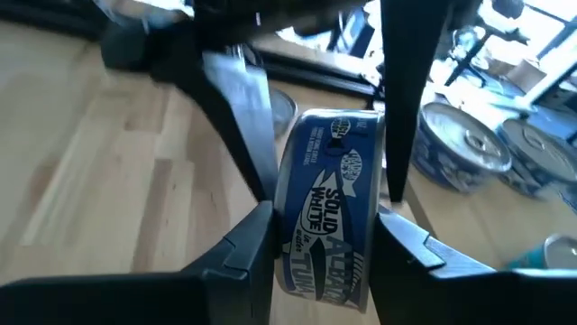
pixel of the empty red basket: not in frame
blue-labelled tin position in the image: (326, 222)
